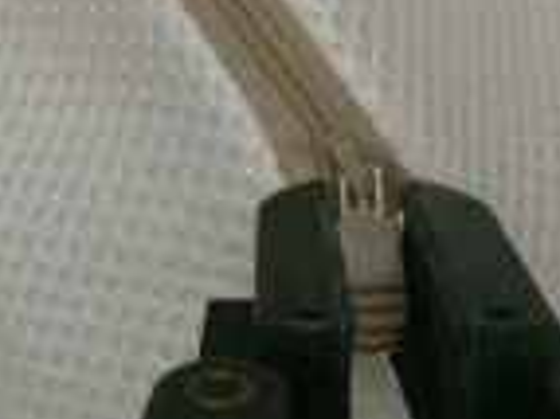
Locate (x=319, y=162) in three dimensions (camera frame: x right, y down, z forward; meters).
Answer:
(0.005, -0.006, 0.107)

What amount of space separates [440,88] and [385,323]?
45 millimetres

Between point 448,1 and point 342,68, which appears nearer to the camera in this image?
point 342,68

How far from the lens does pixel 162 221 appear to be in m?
0.111

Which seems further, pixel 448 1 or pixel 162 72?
pixel 448 1

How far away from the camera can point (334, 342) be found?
0.076m

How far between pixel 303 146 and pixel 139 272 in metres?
0.027

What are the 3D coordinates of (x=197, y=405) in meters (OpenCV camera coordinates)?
(-0.007, 0.016, 0.068)

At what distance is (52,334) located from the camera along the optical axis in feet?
0.391

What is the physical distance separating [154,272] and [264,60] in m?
0.031

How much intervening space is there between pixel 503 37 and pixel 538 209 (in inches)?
1.16

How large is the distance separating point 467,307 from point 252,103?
4.4cm

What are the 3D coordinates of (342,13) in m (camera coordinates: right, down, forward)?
(0.009, -0.027, 0.115)

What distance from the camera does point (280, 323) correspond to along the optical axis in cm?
7.5

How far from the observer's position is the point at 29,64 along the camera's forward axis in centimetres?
12.0

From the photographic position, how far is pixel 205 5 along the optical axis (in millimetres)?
110

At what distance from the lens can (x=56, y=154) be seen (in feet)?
0.384

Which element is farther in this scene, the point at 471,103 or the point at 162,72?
the point at 471,103

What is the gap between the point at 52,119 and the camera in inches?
4.64

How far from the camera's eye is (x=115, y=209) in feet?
0.373

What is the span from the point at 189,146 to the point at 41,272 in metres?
0.028
